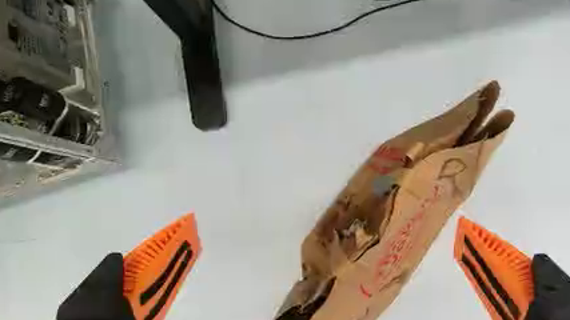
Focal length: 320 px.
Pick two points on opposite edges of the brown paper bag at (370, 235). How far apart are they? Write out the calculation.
Real size ≈ 19.2 cm
Opposite edges: (331, 206), (415, 268)
Size in the image = sqrt((415 - 331)^2 + (268 - 206)^2) = 104 px
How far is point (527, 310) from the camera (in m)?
0.115
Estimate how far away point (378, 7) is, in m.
0.727
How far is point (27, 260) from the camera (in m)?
0.669
